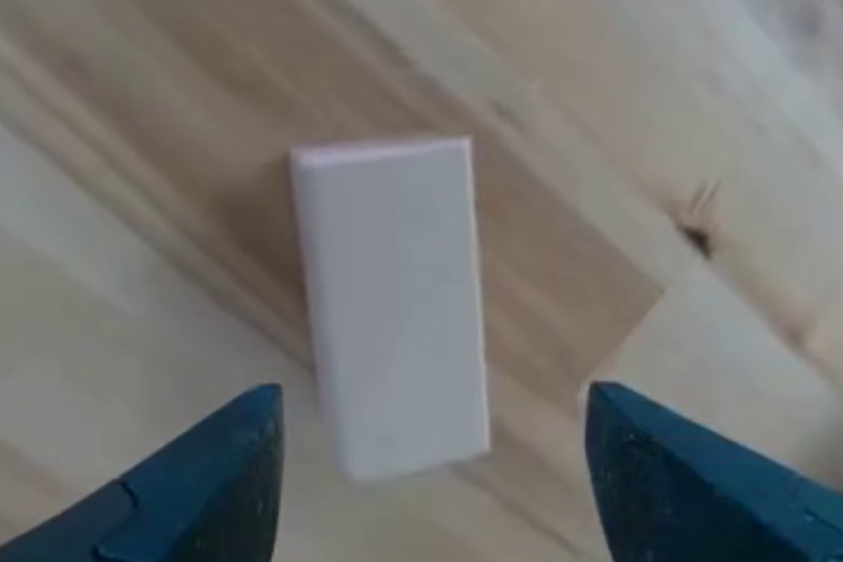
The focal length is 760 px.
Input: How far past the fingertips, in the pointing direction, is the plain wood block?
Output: 0.037 metres.
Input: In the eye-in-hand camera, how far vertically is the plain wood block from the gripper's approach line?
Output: Up: 0.007 metres.
